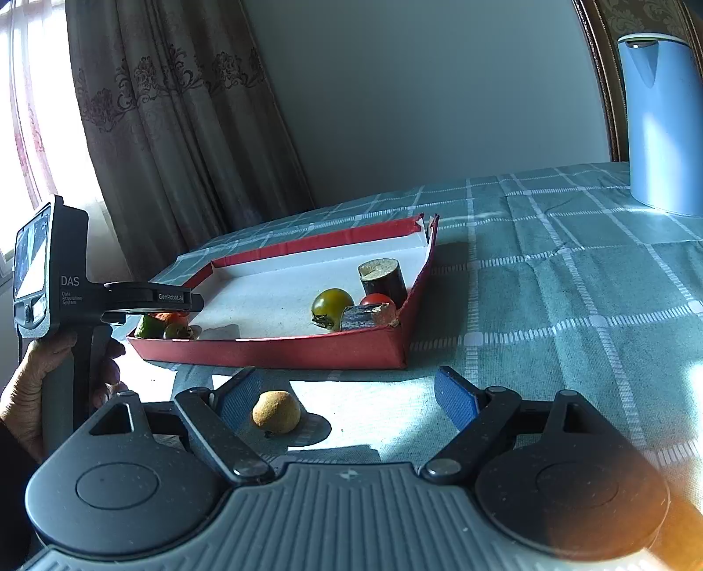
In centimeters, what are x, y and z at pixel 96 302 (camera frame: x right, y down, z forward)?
(-16.7, 0.7, 17.3)

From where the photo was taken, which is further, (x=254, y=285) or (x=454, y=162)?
(x=454, y=162)

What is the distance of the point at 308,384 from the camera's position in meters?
0.219

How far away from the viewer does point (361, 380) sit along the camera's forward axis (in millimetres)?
207

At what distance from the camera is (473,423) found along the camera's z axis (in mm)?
72

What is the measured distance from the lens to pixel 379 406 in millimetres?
184

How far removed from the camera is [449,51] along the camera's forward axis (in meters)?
0.829

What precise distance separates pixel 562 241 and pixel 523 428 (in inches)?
10.19

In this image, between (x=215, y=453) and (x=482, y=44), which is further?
(x=482, y=44)

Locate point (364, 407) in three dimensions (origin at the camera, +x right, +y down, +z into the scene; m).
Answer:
(0.010, 0.068, 0.187)

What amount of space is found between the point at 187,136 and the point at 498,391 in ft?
3.920

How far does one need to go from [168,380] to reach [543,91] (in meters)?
1.135

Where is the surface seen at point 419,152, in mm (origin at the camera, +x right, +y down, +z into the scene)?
(263, -510, 1104)

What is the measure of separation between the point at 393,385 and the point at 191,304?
0.168 m

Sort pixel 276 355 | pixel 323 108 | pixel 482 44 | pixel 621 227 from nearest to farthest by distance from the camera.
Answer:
pixel 276 355 → pixel 621 227 → pixel 482 44 → pixel 323 108

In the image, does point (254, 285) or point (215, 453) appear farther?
point (254, 285)

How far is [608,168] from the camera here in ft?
1.445

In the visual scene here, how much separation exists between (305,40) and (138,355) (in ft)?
4.307

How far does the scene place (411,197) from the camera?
565mm

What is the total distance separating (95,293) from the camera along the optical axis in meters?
0.174

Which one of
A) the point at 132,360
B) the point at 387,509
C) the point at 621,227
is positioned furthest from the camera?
the point at 132,360

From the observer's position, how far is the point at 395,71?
38.17 inches

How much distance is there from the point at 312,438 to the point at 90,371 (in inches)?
6.32
